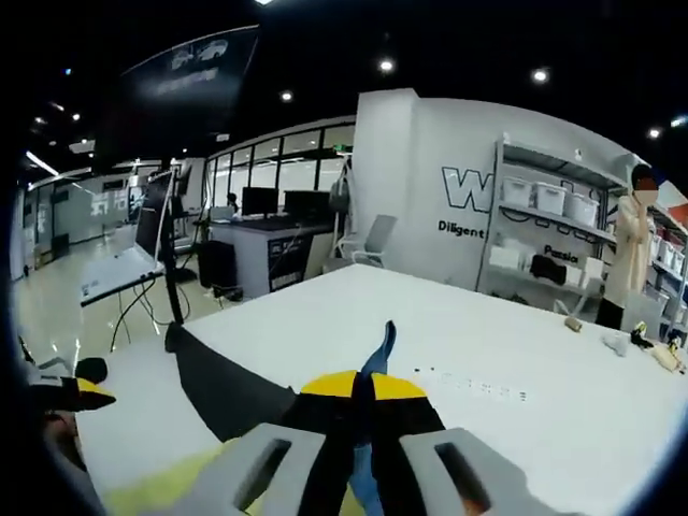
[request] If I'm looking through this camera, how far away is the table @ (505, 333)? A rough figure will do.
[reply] 53 centimeters
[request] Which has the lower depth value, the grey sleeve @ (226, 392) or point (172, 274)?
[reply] the grey sleeve @ (226, 392)
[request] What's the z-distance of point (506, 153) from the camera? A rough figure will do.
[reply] 156 centimeters
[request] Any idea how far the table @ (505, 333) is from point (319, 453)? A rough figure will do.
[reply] 67 centimeters
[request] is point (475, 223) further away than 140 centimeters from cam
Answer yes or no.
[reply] yes
